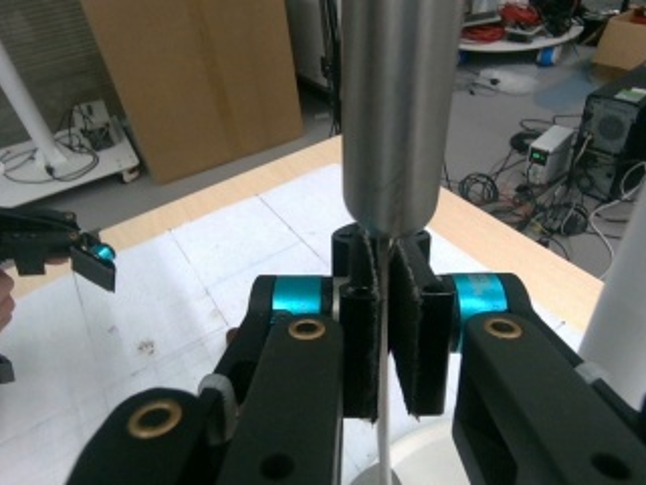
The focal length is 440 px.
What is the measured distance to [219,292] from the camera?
1.596 feet

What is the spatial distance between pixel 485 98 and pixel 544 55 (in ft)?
1.98

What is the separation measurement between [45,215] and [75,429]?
18.6 centimetres

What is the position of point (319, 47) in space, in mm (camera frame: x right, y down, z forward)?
(-15, -981, 2203)

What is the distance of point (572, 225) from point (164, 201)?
1.57m

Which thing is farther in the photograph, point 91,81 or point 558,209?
point 91,81

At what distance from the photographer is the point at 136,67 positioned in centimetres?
167.3

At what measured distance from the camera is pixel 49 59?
7.138 ft

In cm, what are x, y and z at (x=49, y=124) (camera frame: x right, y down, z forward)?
(-143.3, -61.9, 231.0)

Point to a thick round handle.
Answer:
(398, 112)

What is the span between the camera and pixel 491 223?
21.04 inches

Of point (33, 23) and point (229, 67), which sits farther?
point (33, 23)

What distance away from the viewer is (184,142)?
1916 mm

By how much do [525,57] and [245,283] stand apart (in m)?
2.92

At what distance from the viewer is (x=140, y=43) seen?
1633 millimetres

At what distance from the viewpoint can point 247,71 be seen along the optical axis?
189.3 cm

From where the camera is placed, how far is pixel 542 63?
2.62 metres

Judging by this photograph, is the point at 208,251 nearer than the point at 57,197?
Yes
